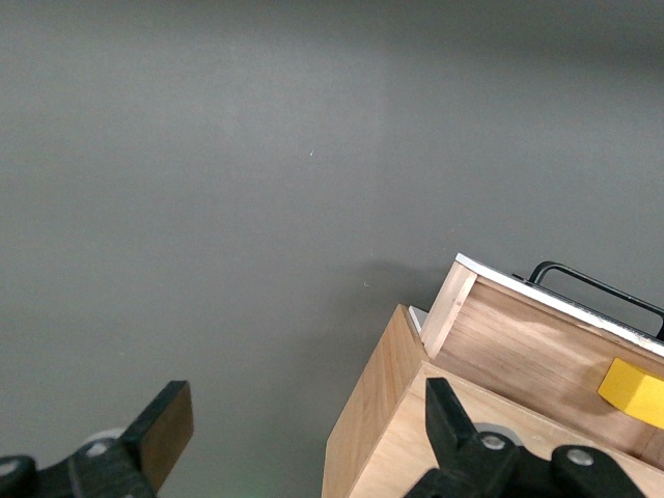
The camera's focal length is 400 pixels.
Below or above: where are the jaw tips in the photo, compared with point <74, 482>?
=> Above.
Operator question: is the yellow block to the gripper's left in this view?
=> Nope.
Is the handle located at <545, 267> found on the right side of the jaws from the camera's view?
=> Yep.
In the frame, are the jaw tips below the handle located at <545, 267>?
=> Yep.
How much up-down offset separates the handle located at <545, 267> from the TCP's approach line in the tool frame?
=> 24 mm up.
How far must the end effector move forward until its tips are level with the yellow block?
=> Roughly 259 mm.
